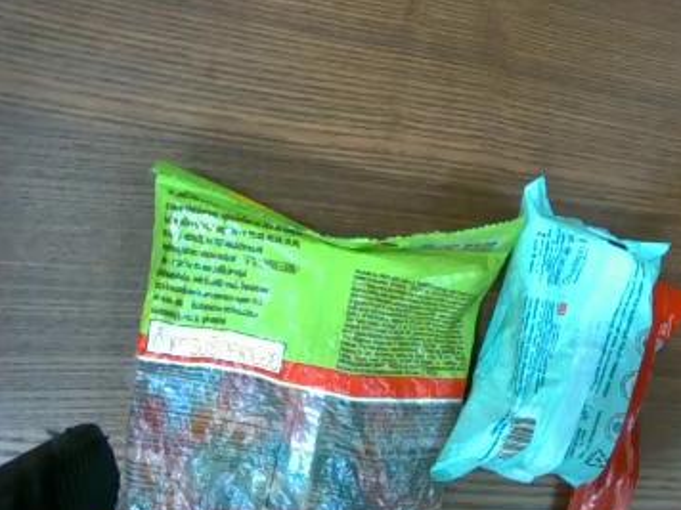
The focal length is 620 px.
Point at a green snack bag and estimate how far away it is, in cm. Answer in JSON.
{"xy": [305, 340], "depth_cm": 23.0}
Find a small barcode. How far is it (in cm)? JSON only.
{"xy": [517, 438], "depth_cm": 24.6}
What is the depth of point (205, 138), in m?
0.24
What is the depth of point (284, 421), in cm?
23.2
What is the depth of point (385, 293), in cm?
23.6
